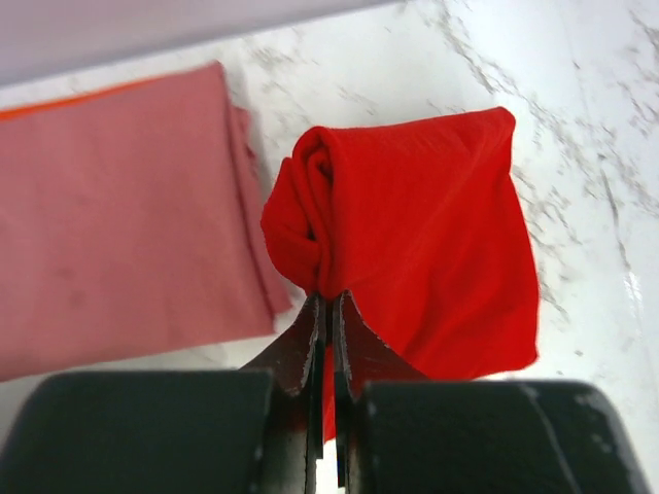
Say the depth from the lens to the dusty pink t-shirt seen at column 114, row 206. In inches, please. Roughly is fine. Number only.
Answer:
12
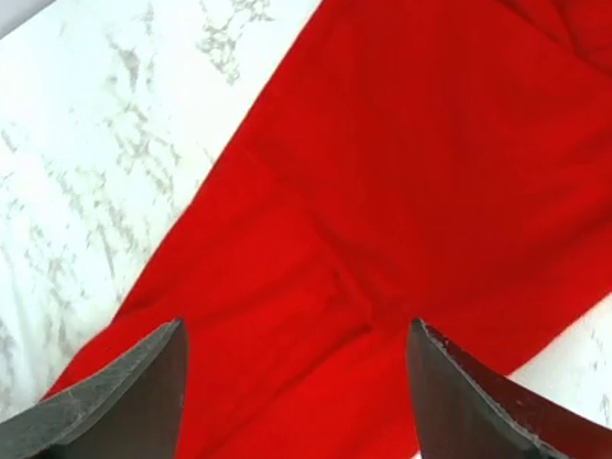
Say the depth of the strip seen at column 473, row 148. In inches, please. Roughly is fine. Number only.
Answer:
13
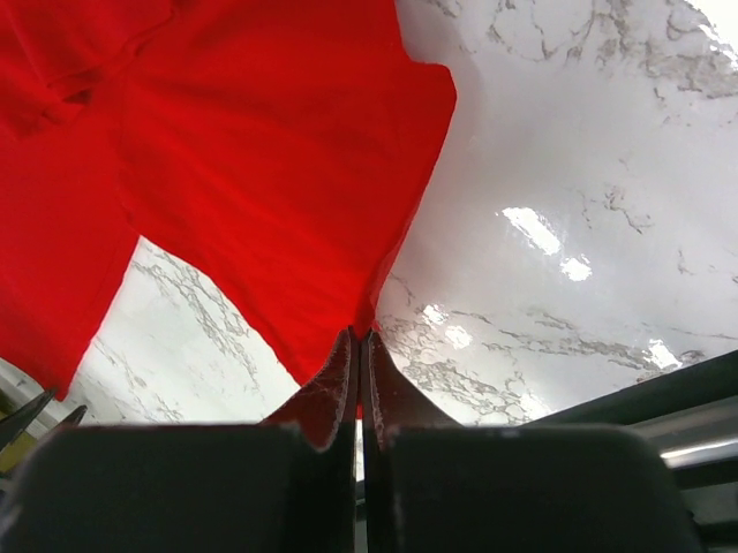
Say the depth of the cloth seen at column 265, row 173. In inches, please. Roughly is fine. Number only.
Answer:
8
